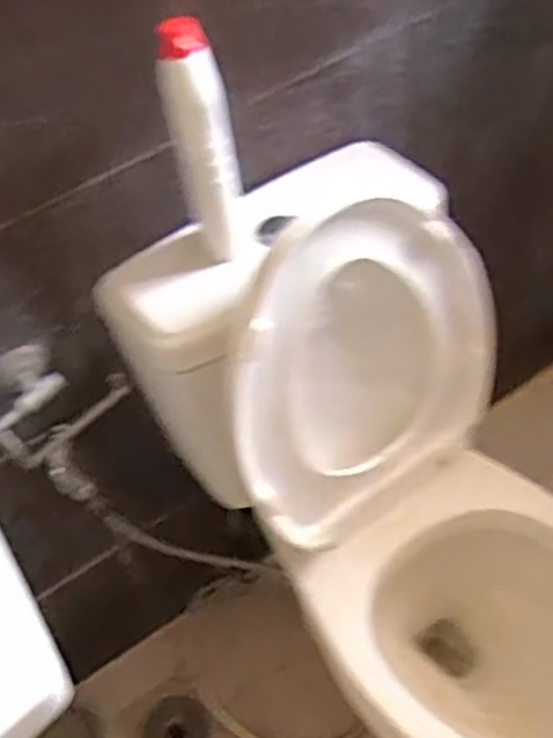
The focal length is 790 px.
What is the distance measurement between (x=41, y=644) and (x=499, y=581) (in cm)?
74.9

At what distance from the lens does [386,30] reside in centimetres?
103.1

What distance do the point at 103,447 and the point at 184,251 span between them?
1.217 ft

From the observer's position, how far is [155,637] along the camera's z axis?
4.514 ft

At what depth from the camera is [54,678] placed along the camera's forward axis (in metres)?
0.59

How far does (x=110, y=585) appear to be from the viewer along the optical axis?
55.39 inches

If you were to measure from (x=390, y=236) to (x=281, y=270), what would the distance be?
0.463 feet

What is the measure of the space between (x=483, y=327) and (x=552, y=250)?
0.78m

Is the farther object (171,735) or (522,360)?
(522,360)

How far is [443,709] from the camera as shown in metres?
1.10

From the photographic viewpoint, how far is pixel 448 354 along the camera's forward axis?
99.5 centimetres

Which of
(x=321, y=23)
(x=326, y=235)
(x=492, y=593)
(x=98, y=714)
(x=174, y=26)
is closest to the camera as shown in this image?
(x=174, y=26)

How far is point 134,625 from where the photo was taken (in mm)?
1429

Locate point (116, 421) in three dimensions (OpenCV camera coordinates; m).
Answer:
(-0.225, 0.074, 1.097)

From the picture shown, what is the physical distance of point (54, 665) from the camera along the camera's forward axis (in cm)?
60.4

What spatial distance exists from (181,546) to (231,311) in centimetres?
53.5

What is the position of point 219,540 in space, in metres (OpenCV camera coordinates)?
(-0.089, 0.263, 1.217)

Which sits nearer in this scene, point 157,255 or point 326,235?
point 326,235

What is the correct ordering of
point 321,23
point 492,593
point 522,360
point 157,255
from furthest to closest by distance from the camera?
point 522,360, point 492,593, point 321,23, point 157,255

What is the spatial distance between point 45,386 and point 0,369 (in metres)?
0.06

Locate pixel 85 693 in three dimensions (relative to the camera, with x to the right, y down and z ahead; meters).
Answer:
(-0.324, 0.547, 1.329)

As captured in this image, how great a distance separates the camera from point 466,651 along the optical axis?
122.3cm

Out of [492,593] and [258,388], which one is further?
[492,593]
